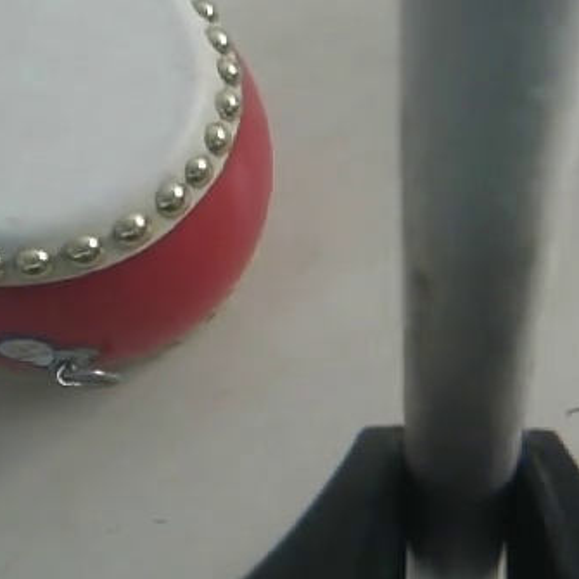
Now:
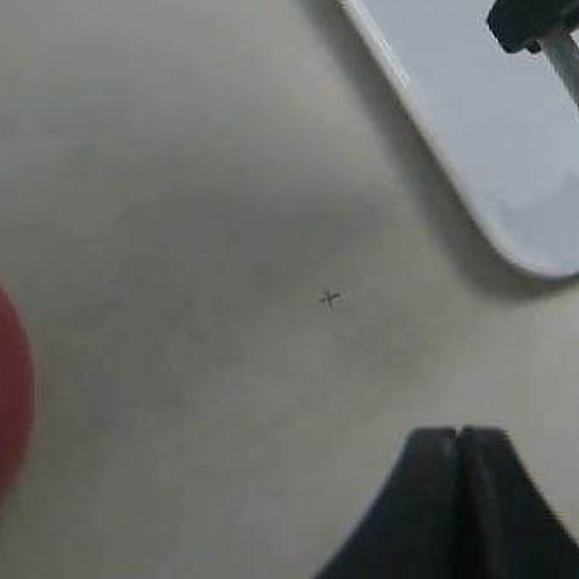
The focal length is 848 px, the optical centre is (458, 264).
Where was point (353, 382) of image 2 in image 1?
[551, 266]
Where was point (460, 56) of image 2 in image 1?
out of view
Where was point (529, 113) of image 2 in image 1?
out of view
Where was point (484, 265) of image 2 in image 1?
out of view
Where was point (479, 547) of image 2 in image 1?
on the gripper
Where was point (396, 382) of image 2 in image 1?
out of view
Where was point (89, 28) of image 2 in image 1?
out of view
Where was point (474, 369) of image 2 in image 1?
out of view
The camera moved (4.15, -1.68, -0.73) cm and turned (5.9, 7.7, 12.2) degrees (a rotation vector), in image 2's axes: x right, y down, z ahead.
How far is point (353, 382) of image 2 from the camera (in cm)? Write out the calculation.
In image 1: (551, 266)
Lens distortion: small
Corrected for the turn = (551, 266) rotated by (-5.9, -7.7, -12.2) degrees = (445, 345)
Shift in x = 445 − 353 = 92 px
Pixels from centre = 445 − 458 = -13 px
Depth = (focal length × move right − pixels from centre × move ahead) ÷ shift = (848 × 4.15 − (-13) × (-0.73)) ÷ 92 = (3519.2 − 9.49) ÷ 92 = 3509.71 ÷ 92 = 38.1 cm
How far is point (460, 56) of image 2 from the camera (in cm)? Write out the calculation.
In image 1: out of view, so can't triangulate
Depth ≈ 50.2 cm
